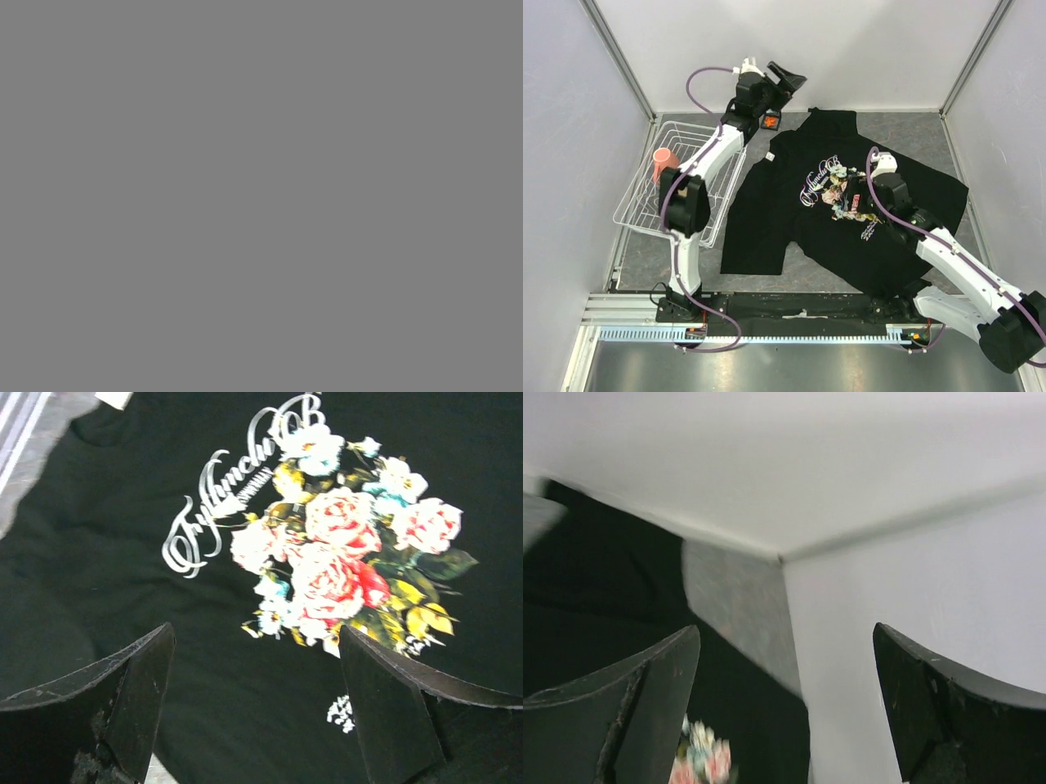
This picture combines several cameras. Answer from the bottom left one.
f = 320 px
Input: How far does the spot at pixel (78, 604) sit from the shirt at (98, 555) (cm)? Format: JSON
Output: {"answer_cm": 5.9}
Input: Please compute the straight-line distance between the spot at pixel (303, 669) and the spot at pixel (209, 565). Give it in cm. Format: JSON
Output: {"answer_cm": 13.8}
Input: How far away does the spot at pixel (154, 627) sit from the point where this was shot (cm)? Format: JSON
Output: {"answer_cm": 32.4}
Input: If I'm looking through this camera, how far away is the shirt at (98, 555) (cm)? Format: JSON
Output: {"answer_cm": 35.4}
Input: Check whether the distance from the camera to the spot at pixel (330, 433) is below 80 cm. Format: JSON
Output: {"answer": true}
Input: Work out how far the spot at pixel (209, 565) is from the camera's viewpoint. Give it in cm. Format: JSON
Output: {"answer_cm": 32.5}
Input: Compute the norm of the vector from the spot at pixel (416, 609) to the spot at pixel (330, 433). Give it in cm. Format: JSON
Output: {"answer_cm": 19.3}
Input: Which one is farther, camera-wise: the spot at pixel (78, 604) or the spot at pixel (303, 669)? Format: JSON
Output: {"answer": "spot at pixel (78, 604)"}
